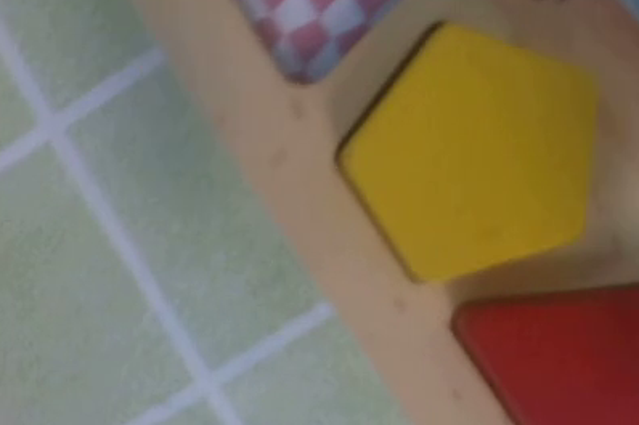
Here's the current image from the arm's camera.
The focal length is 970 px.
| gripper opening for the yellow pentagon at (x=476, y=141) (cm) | 4 |
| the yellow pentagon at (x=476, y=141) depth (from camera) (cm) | 14 |
